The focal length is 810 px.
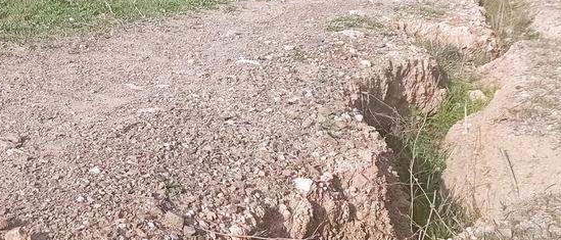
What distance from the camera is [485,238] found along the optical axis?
3.26 m

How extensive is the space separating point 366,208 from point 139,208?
3.51 ft

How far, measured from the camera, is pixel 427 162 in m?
4.66

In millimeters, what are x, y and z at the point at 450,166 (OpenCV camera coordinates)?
(936, 261, 4626)

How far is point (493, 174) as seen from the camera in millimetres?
4291

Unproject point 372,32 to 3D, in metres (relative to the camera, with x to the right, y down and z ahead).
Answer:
(0.66, -0.64, 5.94)

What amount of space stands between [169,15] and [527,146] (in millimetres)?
3020

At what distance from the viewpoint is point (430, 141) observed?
4.91 m

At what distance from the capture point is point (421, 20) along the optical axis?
6.51 meters

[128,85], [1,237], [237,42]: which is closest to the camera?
[1,237]

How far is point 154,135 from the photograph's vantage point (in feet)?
12.2

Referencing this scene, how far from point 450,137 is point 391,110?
0.37 metres

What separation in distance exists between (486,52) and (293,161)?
3.19m

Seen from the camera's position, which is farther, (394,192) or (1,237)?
(394,192)

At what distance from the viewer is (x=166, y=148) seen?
140 inches

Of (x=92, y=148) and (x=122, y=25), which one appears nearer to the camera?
(x=92, y=148)

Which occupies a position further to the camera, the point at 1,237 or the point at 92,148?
the point at 92,148

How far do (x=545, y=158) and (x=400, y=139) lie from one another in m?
0.85

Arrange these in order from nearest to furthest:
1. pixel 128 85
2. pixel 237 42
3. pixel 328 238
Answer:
1. pixel 328 238
2. pixel 128 85
3. pixel 237 42

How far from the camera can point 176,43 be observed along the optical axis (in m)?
5.46

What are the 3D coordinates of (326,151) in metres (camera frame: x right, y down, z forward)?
(0.20, 0.14, 3.72)

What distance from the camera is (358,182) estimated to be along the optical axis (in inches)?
142

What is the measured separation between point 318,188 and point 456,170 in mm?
1406
